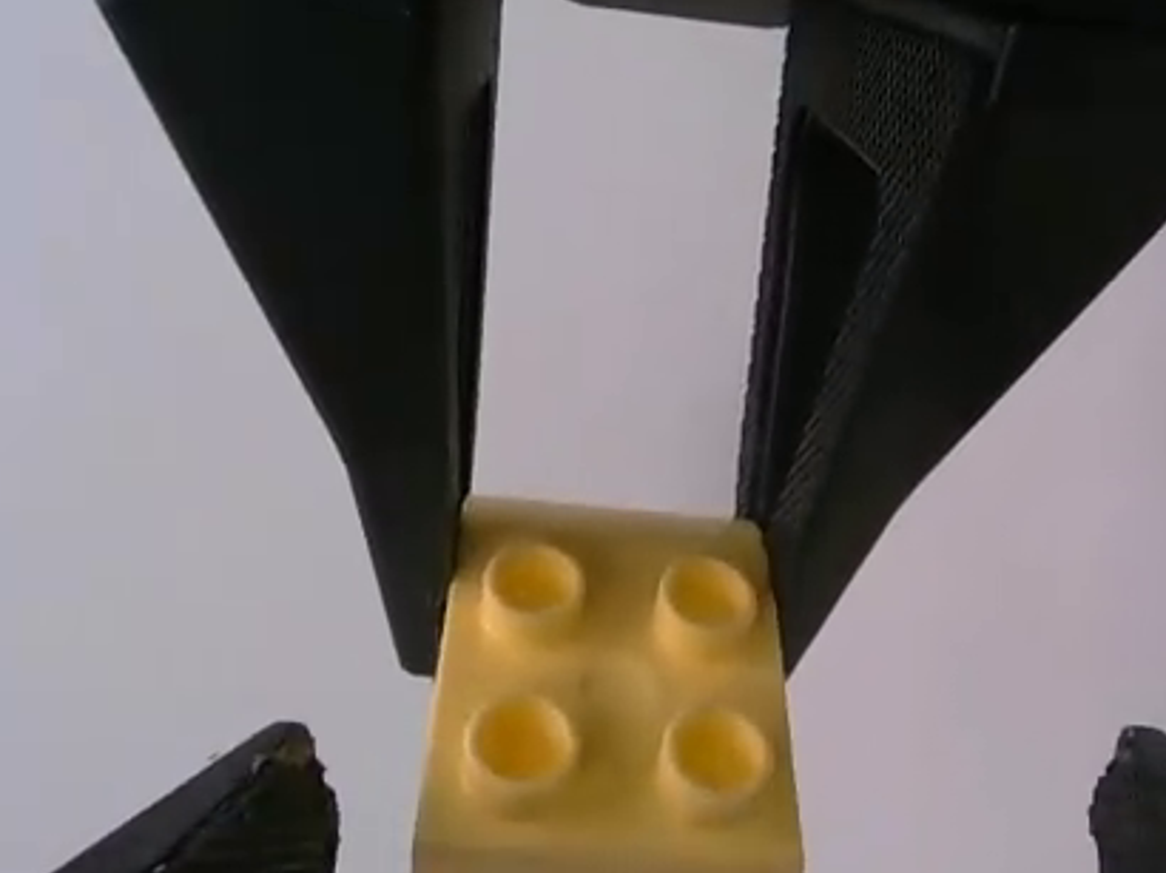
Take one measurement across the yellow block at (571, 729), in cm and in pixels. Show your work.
Physical size: about 3.0 cm
Edges: (430, 722), (788, 740)
Apparent size = sqrt((788 - 430)^2 + (740 - 722)^2) = 358 px
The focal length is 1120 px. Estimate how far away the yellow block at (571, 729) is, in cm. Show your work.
Distance = focal length * physical size / apparent size = 1120 * 3.0 / 358 = 9.4 cm
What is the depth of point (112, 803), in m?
0.428
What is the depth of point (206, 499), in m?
0.430
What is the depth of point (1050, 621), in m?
0.298
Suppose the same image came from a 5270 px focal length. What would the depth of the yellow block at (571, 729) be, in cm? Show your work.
Distance = focal length * physical size / apparent size = 5270 * 3.0 / 358 = 44.2 cm
